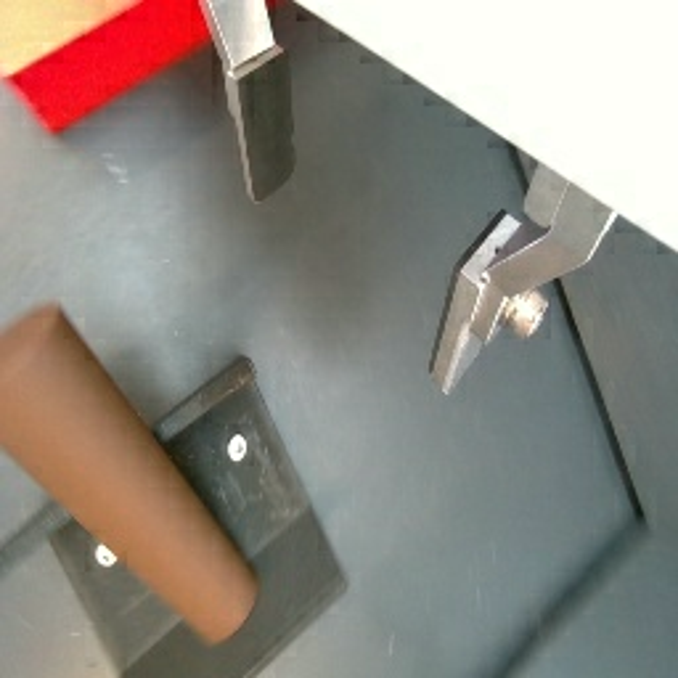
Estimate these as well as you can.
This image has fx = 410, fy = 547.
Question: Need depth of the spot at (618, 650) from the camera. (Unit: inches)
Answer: 11 in

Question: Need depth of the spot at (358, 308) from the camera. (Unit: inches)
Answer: 10 in

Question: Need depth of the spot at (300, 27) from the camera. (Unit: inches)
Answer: 10 in

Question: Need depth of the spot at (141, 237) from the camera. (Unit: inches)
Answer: 9 in

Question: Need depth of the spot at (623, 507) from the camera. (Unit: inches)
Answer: 12 in

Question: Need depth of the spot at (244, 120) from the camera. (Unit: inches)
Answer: 6 in

